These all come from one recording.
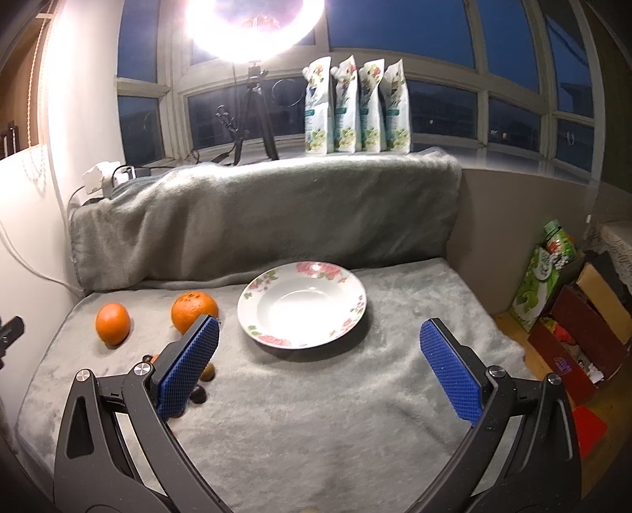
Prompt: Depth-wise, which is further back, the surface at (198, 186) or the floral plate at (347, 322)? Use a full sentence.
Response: Between the surface at (198, 186) and the floral plate at (347, 322), the greater distance from the camera belongs to the surface at (198, 186).

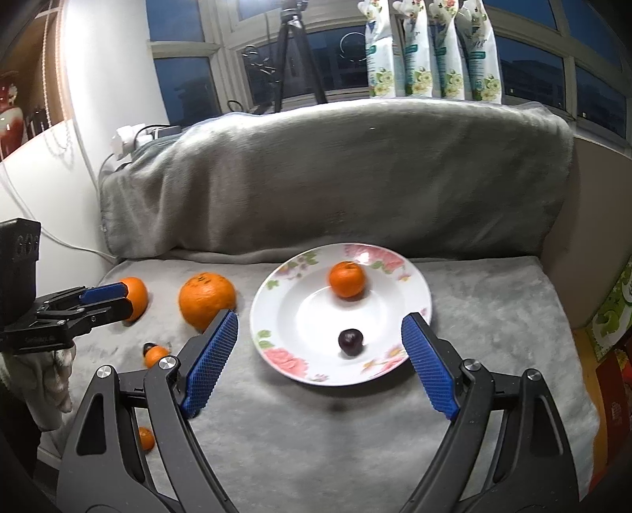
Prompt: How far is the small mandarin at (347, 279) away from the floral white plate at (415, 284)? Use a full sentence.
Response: Taking depth into account, the small mandarin at (347, 279) and the floral white plate at (415, 284) are 2.8 inches apart.

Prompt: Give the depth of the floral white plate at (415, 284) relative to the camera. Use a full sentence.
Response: The estimated depth of the floral white plate at (415, 284) from the camera is 9.1 inches.

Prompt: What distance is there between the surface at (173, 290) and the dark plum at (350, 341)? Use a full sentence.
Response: The dark plum at (350, 341) lies at a distance from the surface at (173, 290) of about 11.4 inches.

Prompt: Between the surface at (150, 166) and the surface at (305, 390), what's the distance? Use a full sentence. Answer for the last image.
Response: distance from the surface at (150, 166) to the surface at (305, 390) is roughly 14.6 inches

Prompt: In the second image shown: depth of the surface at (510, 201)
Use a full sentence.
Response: Seen from the camera, the surface at (510, 201) lies at a depth of 8.5 inches.

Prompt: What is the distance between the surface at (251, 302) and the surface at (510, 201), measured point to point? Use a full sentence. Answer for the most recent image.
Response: The surface at (251, 302) and the surface at (510, 201) sit about 13.4 inches from each other.

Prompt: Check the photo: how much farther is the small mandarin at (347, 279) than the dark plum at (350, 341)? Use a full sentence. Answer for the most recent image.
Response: The small mandarin at (347, 279) is more remote from the camera than the dark plum at (350, 341) by 1.8 inches.

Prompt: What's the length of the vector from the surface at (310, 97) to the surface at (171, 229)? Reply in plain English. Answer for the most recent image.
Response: Straight-line distance, the surface at (310, 97) to the surface at (171, 229): 32.4 inches.

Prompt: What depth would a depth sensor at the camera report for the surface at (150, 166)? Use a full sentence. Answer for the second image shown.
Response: The distance from the camera to the surface at (150, 166) comes out to 11.7 inches.

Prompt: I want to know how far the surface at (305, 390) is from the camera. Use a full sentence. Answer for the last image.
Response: The distance from the camera to the surface at (305, 390) comes out to 7.5 inches.

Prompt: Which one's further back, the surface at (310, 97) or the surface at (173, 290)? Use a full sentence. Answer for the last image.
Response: Measured from the camera, the farther of the surface at (310, 97) and the surface at (173, 290) is the surface at (310, 97).

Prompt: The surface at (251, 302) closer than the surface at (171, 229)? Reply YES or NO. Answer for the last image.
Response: YES.

